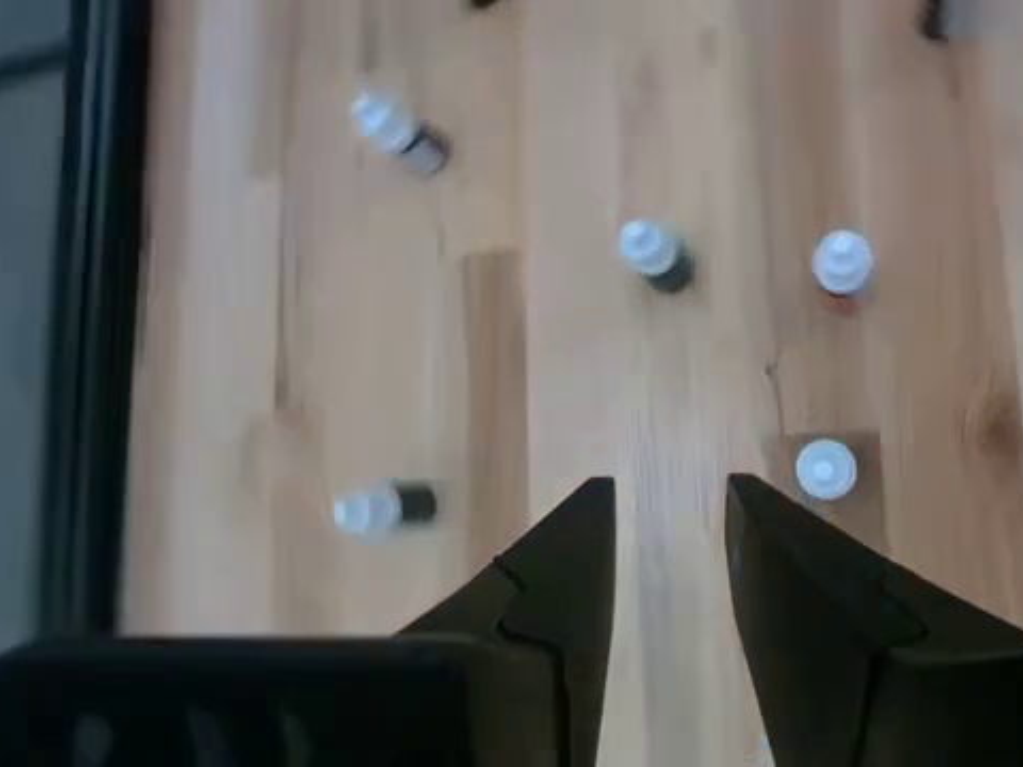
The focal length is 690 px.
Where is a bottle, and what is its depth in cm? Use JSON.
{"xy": [827, 469], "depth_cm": 20.0}
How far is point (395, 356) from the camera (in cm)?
29.6
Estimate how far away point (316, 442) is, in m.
0.304
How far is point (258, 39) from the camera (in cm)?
35.1
